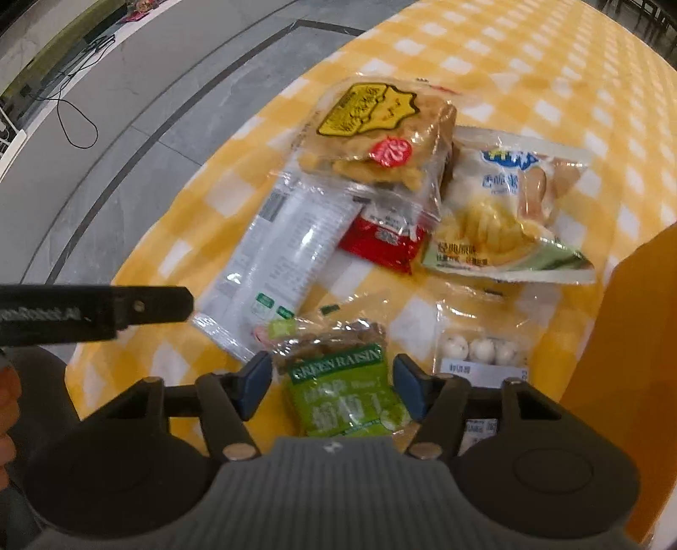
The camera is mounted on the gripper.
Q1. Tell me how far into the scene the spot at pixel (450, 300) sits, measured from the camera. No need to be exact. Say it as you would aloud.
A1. eighteen centimetres

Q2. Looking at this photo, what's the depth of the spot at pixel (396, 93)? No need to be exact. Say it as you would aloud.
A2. sixteen centimetres

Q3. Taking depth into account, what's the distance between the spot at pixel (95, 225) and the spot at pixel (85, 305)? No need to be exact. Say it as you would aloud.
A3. ninety-seven centimetres

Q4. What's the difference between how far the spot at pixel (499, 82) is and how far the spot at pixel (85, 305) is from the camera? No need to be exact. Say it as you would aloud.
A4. fifteen centimetres

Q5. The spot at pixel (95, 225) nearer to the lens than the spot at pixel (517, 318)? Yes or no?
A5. no

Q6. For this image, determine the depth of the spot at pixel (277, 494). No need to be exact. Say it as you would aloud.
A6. four centimetres

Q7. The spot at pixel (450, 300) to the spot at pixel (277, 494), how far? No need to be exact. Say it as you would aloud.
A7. sixteen centimetres

